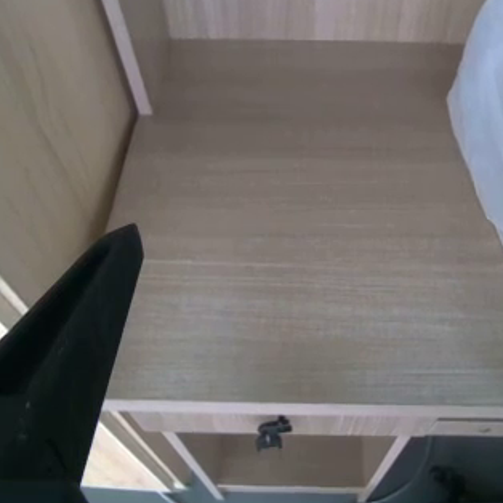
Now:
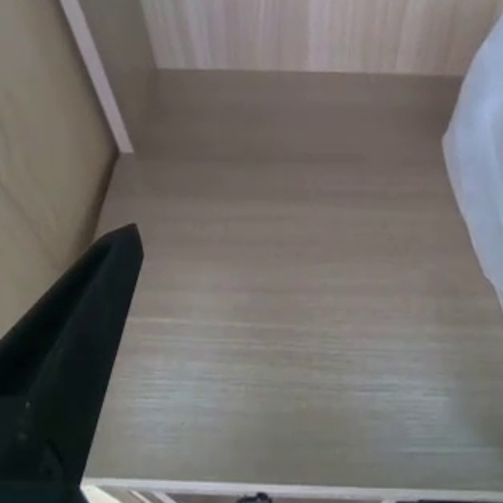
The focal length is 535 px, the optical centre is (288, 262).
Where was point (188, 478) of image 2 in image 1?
[215, 399]
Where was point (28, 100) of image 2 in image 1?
[61, 51]
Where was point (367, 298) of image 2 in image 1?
[377, 241]
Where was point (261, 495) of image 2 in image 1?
[282, 419]
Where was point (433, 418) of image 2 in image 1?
[441, 345]
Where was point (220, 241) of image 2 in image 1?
[237, 192]
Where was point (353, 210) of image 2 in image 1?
[361, 164]
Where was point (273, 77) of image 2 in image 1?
[282, 46]
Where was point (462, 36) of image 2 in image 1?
[462, 3]
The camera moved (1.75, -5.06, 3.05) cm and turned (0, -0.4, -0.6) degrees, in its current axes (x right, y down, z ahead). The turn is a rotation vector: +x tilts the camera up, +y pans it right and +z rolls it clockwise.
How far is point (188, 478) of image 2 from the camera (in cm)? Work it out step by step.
In image 1: (215, 399)
Lens distortion: small
Without the rotation = (215, 399) rotated by (0, 0.4, 0.6) degrees = (217, 398)
Shift in y = 398 - 478 = -80 px
Pixels from centre = 398 - 262 = 136 px
Depth = (focal length * move down - pixels from centre * move ahead) / shift = (535 * (-5.06) - 136 * 3.05) / (-80) = (-2707.1 - 414.8) / (-80) = -3121.9 / (-80) = 39.0 cm
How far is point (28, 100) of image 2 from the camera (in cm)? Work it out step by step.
In image 1: (61, 51)
Lens distortion: small
Without the rotation = (61, 51) rotated by (0, 0.4, 0.6) degrees = (68, 49)
Shift in y = 49 - 100 = -51 px
Pixels from centre = 49 - 262 = -213 px
Depth = (focal length * move down - pixels from centre * move ahead) / shift = (535 * (-5.06) - (-213) * 3.05) / (-51) = (-2707.1 - (-649.65)) / (-51) = -2057.45 / (-51) = 40.3 cm
